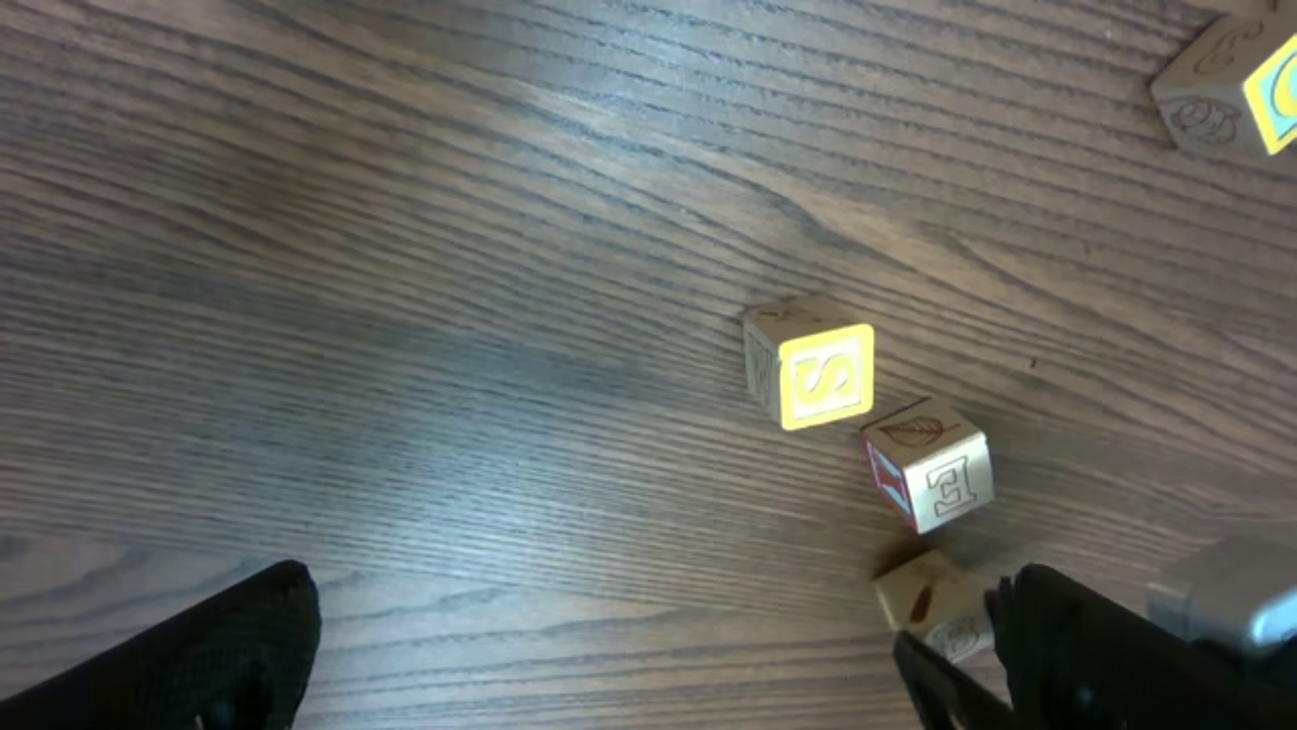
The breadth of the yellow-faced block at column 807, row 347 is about 0.037 m.
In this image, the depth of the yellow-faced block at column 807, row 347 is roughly 0.188 m.
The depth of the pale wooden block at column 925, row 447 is 0.221 m.
